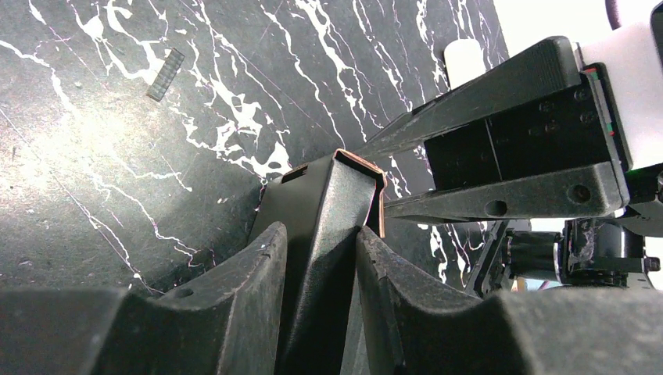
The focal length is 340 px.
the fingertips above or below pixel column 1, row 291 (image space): above
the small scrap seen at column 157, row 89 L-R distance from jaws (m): 0.081 to the left
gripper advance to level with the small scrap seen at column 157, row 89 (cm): 6.3
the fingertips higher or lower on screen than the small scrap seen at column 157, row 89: lower
